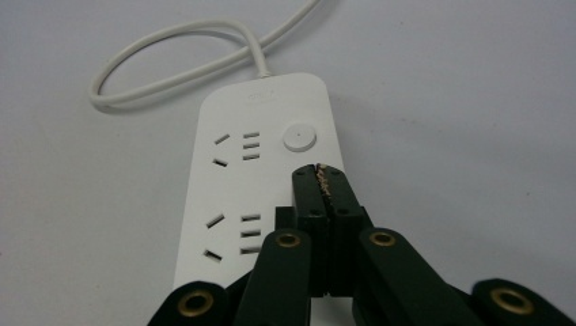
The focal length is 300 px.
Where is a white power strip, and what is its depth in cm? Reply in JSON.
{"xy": [266, 133], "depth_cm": 13.6}
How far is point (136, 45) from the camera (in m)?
0.255
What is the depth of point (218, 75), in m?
0.218
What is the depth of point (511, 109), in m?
0.158
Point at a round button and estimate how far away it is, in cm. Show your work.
Pixel: (299, 135)
Edge pixels: (284, 137), (315, 137)
Apparent size = 315 - 284 = 31 px
Real size: about 1.4 cm
Distance = focal length * real size / apparent size = 300 * 1.4 / 31 = 13.5 cm
